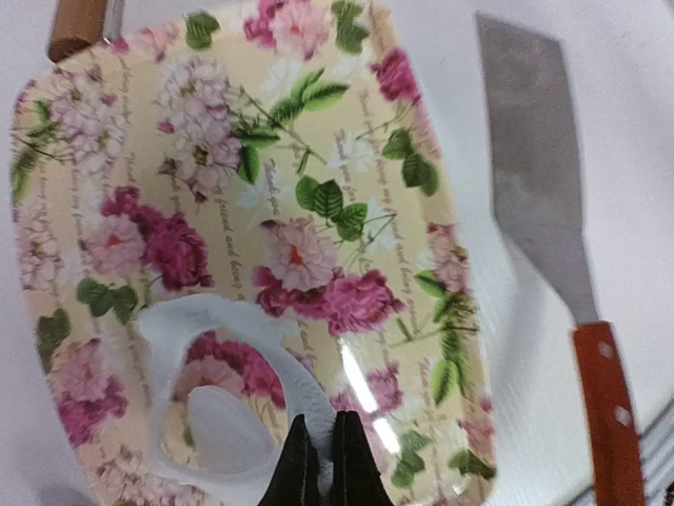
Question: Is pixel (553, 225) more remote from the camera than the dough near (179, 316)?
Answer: Yes

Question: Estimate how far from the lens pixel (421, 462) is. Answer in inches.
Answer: 6.3 inches

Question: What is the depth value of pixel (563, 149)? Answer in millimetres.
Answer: 180 millimetres

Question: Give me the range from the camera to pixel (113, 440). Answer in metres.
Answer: 0.147 metres

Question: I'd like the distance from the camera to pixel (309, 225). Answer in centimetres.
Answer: 16.0 centimetres

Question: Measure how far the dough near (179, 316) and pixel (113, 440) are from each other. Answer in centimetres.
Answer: 8.4 centimetres

